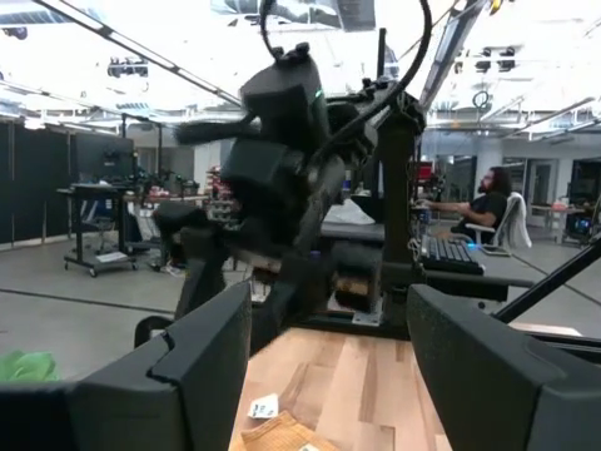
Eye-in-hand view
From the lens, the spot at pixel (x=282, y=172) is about 26 cm away.
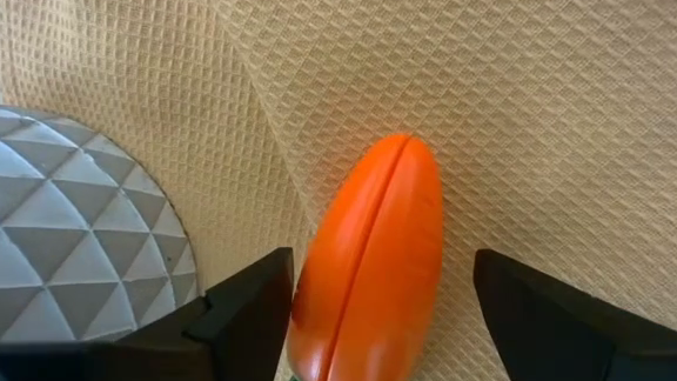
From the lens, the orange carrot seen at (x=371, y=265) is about 10 cm away.
